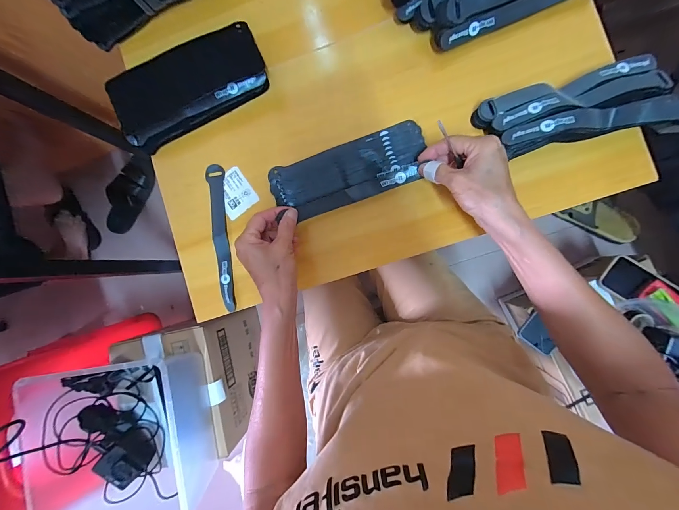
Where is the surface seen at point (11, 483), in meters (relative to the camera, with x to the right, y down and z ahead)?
(-0.605, 0.422, 0.551)

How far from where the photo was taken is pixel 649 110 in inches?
12.60

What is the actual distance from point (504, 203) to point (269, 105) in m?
0.322

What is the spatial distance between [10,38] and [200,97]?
1.739 ft

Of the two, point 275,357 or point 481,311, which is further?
point 481,311

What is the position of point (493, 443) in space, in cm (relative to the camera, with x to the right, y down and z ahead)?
(10.1, 12.3, 19.6)

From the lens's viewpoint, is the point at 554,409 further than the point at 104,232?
No

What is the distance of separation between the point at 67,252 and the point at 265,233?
101.4cm

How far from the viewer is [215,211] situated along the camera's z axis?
40.6 centimetres

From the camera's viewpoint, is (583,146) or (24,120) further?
(24,120)

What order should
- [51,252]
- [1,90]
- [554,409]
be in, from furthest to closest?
[51,252] → [1,90] → [554,409]

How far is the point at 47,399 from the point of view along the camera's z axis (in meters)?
0.551

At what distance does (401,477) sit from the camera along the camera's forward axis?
0.630 ft

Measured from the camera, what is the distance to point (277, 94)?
0.410 meters

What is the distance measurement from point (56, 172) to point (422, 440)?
1.231 m

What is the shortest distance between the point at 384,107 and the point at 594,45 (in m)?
0.252

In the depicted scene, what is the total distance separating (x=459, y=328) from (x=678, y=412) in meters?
0.194

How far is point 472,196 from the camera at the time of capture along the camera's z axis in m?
0.295

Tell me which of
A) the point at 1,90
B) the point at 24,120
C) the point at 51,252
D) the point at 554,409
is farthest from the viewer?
the point at 51,252

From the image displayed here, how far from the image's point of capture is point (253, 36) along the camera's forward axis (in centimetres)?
39.8

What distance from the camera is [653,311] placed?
609mm

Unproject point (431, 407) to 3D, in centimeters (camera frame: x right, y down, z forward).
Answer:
(7.6, 12.6, 24.7)

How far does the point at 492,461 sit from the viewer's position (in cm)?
18.6
